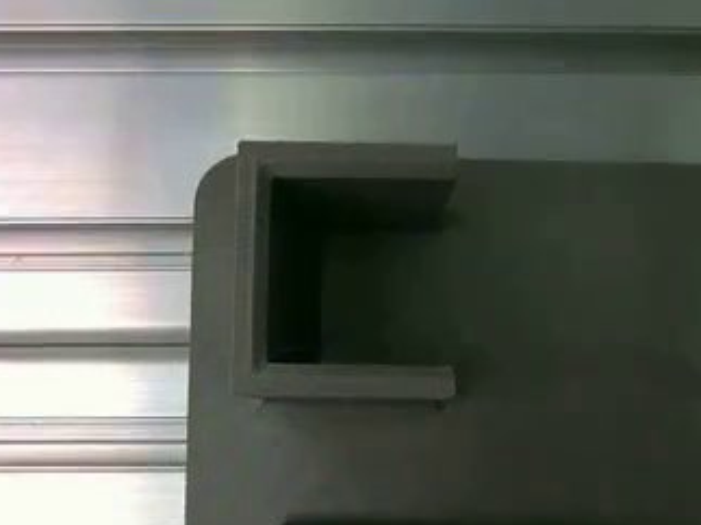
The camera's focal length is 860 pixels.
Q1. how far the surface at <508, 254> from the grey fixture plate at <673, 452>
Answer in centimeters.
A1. 4.9 centimeters

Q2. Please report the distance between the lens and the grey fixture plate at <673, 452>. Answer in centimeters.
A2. 15.9 centimeters

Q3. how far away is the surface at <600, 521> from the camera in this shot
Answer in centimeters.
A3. 15.7 centimeters

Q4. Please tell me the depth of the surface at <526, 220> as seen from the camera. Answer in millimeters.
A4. 167 millimeters

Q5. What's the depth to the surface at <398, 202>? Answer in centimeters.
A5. 14.7 centimeters

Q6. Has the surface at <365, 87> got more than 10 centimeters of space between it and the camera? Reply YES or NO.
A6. YES

